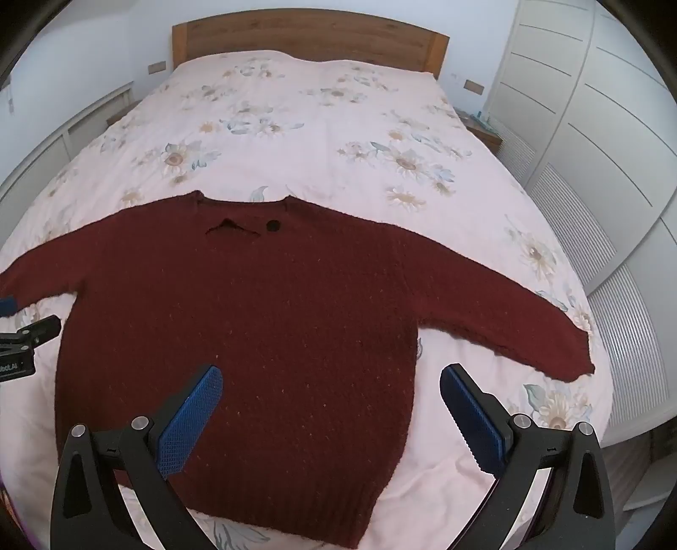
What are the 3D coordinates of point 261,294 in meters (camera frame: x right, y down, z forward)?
(-0.080, 0.007, 0.282)

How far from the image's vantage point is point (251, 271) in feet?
0.98

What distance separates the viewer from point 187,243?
0.31 meters

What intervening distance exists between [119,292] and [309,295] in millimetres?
253

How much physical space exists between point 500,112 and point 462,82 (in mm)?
349

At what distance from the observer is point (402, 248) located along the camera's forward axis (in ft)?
1.13

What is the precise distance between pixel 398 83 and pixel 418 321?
1304mm

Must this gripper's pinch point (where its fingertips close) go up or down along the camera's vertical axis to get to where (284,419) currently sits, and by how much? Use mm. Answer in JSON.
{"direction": "down", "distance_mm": 80}

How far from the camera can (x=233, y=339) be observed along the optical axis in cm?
24.8

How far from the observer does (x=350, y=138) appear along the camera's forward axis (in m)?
0.60

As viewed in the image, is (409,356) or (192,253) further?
(192,253)

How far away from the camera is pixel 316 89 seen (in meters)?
0.86

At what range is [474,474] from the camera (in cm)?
21.4

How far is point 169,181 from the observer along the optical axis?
1.397 feet

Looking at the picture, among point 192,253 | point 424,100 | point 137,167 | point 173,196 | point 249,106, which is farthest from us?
point 424,100

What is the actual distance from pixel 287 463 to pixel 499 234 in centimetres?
54.2

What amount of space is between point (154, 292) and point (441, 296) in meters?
0.36

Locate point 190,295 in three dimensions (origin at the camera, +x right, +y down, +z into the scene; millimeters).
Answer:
(-165, 8, 270)

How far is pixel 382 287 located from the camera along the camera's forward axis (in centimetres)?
31.8

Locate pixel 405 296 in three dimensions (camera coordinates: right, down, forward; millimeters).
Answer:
(87, 10, 308)

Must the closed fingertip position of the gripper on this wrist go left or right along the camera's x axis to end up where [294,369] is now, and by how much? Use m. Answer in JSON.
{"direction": "left", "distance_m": 0.039}

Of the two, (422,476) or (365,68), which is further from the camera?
(365,68)

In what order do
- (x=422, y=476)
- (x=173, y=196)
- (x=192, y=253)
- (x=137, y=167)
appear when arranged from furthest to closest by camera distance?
(x=137, y=167) → (x=173, y=196) → (x=192, y=253) → (x=422, y=476)

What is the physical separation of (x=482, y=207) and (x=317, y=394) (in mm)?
528

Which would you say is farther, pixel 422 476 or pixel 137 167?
pixel 137 167

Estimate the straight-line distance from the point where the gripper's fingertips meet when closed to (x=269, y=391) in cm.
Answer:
12.6

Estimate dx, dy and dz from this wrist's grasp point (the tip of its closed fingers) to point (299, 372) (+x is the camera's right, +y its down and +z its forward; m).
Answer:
(-0.034, 0.043, 0.109)
